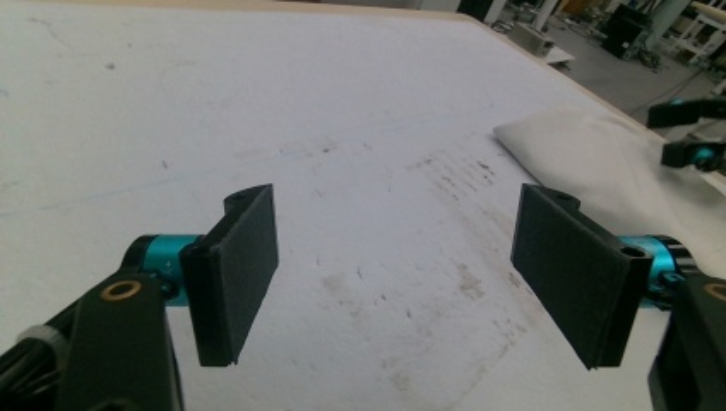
Camera distance of point (x=77, y=134)? Answer in cm.
19.2cm
Less than 620cm between the lens and point (x=618, y=60)? (Y/N)
Y
What is the depth value of point (x=242, y=293)? Answer in cm.
8.1cm
Looking at this photo, what's the depth of point (x=411, y=21)? Answer in cm.
49.6cm
Work out how far point (x=420, y=132) is from the camera's viewpoint. Answer in cm.
29.4cm
